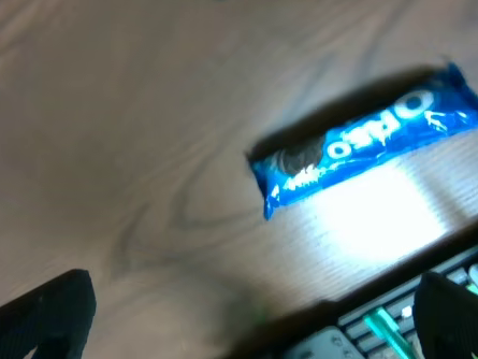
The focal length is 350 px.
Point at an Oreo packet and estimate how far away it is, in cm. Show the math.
Location: (439, 110)
Edge pixels: (259, 184), (473, 92)
Apparent size = √((473 − 259)² + (184 − 92)²) = 233 px
Actual size ≈ 17.1 cm
Depth = focal length × actual size ÷ apparent size = 350 × 17.1 ÷ 233 = 25.7 cm
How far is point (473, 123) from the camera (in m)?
0.242
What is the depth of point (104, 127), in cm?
32.3
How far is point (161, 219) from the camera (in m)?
0.348
